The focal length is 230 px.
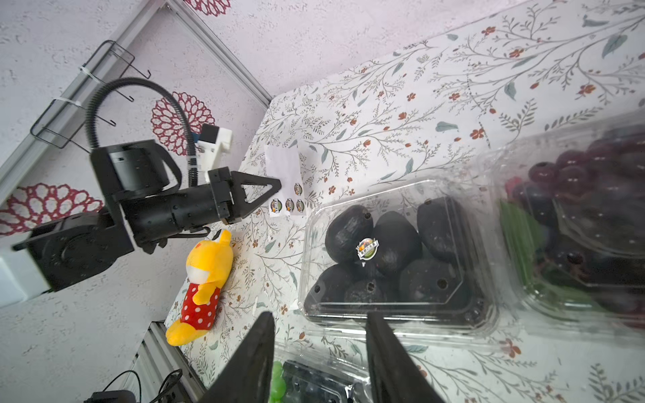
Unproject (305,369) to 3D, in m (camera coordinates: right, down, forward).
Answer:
(-0.017, 0.191, 0.268)

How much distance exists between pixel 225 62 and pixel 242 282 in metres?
0.638

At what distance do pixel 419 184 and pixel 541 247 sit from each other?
0.172 m

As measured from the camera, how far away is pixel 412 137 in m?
0.372

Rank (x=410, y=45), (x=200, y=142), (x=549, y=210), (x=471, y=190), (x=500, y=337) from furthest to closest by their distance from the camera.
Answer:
1. (x=410, y=45)
2. (x=200, y=142)
3. (x=471, y=190)
4. (x=500, y=337)
5. (x=549, y=210)

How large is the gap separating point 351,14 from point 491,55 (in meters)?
0.300

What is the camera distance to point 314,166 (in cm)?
49.2

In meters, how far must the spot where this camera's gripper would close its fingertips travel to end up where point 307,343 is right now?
0.275

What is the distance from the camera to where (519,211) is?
0.184m

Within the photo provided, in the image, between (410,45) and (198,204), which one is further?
(410,45)

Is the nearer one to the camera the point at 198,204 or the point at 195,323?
the point at 198,204

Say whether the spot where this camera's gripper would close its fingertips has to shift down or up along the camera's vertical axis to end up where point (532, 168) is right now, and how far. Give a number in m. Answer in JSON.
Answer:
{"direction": "up", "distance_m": 0.074}

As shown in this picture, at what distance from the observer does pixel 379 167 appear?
386 millimetres

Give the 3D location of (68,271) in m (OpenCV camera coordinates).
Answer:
(-0.250, 0.069, 0.223)

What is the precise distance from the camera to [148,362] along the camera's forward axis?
21.49 inches

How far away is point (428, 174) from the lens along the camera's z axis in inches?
12.96

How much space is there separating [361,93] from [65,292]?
77.1 centimetres

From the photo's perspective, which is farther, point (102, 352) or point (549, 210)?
point (102, 352)

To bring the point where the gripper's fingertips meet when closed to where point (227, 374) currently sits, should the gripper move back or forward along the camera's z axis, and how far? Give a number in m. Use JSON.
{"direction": "back", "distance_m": 0.031}

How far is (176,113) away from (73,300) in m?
0.483

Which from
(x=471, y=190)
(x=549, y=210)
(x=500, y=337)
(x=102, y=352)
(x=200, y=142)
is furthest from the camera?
(x=102, y=352)

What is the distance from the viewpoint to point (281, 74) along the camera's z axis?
2.361 ft

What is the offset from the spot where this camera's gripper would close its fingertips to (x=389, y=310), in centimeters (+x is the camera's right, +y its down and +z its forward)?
(6.2, 4.4, 10.7)

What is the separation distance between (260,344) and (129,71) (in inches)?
28.42

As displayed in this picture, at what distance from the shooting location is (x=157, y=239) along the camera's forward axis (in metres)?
0.291

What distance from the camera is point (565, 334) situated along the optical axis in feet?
0.633

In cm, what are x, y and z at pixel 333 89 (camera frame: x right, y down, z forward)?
(3.5, -25.8, 57.8)
